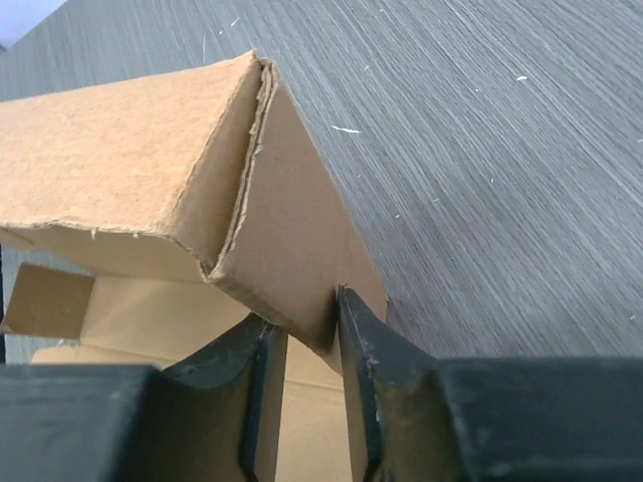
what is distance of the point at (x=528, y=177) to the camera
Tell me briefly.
Roughly 24.0 centimeters.

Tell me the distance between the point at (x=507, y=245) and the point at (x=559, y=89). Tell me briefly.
My estimate is 10.8 centimeters.

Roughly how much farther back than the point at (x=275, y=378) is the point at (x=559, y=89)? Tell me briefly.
Approximately 14.0 centimeters.

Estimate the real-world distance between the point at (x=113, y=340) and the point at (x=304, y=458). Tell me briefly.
~18.5 centimeters

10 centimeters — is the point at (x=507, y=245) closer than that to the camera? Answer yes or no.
No.

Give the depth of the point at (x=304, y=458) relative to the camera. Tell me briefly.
Close to 23.9 centimeters.

